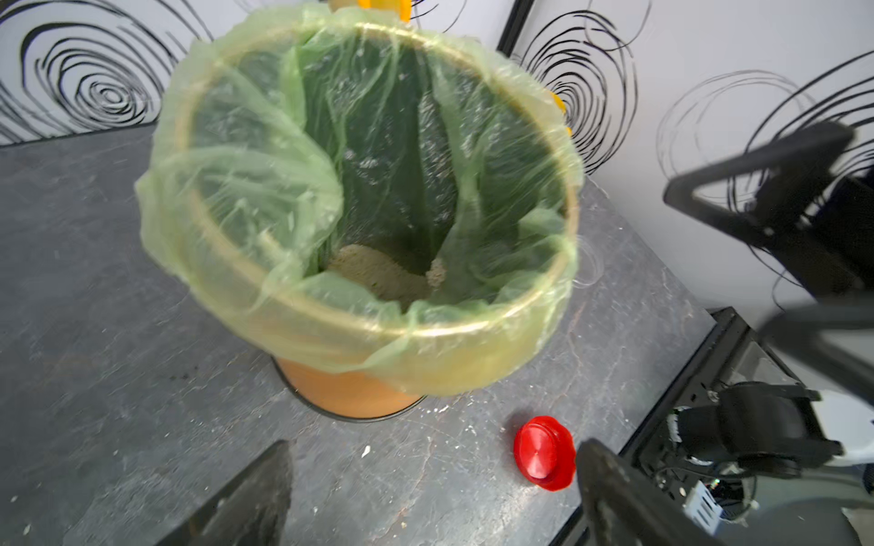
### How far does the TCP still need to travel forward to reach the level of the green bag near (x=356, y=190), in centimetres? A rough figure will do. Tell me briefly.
About 26 centimeters.

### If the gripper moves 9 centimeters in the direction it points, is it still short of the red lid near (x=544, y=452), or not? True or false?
true

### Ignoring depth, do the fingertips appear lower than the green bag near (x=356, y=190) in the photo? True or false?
True.

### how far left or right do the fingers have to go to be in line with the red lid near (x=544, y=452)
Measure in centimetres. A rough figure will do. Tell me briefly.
Best guess: 14 centimeters right.

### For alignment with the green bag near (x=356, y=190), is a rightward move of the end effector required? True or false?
false

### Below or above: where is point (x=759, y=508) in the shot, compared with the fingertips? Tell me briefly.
Point (x=759, y=508) appears below the fingertips in the shot.

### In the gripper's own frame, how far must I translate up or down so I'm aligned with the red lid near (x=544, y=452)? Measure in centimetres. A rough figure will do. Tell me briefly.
Move 26 centimeters down.

